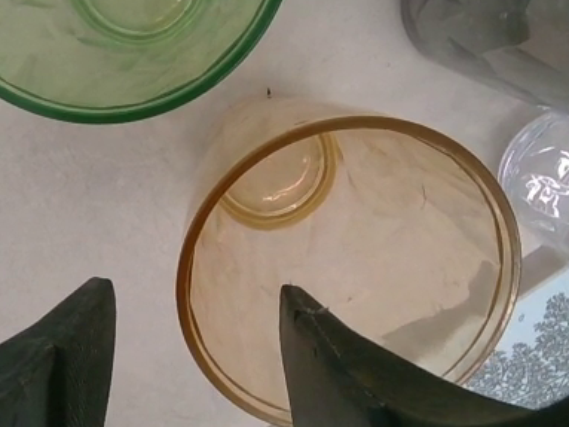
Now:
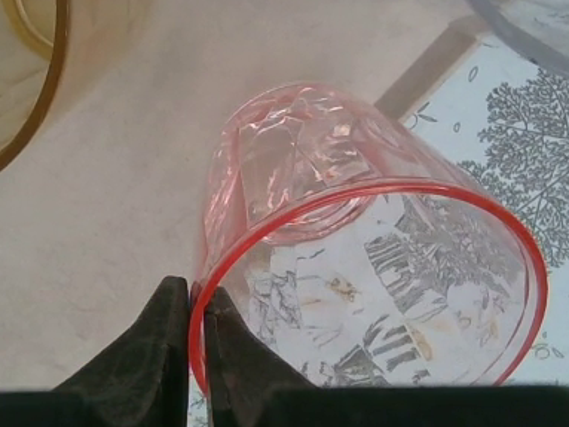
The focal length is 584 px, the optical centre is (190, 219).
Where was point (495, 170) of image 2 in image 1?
[539, 352]
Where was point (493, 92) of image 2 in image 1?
[552, 298]
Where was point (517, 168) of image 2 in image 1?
[554, 354]
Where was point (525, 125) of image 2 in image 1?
[567, 324]
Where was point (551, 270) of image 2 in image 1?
out of view
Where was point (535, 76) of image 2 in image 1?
out of view
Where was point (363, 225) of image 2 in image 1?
hidden
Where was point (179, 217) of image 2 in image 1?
hidden
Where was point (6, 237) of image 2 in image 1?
[132, 346]
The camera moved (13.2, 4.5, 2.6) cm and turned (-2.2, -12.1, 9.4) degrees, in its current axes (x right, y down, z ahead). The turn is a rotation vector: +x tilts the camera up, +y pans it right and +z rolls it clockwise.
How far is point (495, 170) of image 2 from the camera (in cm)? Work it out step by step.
Match in image 1: (539, 352)
Lens distortion: small
Corrected for the turn = (539, 352) rotated by (2.2, 12.1, -9.4) degrees = (750, 270)
Shift in x = 750 - 495 = 255 px
Pixels from centre = 750 - 190 = 560 px
Depth = (focal length * move right - pixels from centre * move ahead) / shift = (584 * 13.2 - 560 * 2.6) / 255 = (7708.8 - 1456) / 255 = 6252.8 / 255 = 24.5 cm
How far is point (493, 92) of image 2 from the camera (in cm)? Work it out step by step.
Match in image 1: (552, 298)
Lens distortion: small
Corrected for the turn = (552, 298) rotated by (2.2, 12.1, -9.4) degrees = (758, 205)
Shift in x = 758 - 493 = 265 px
Pixels from centre = 758 - 190 = 568 px
Depth = (focal length * move right - pixels from centre * move ahead) / shift = (584 * 13.2 - 568 * 2.6) / 265 = (7708.8 - 1476.8) / 265 = 6232 / 265 = 23.5 cm
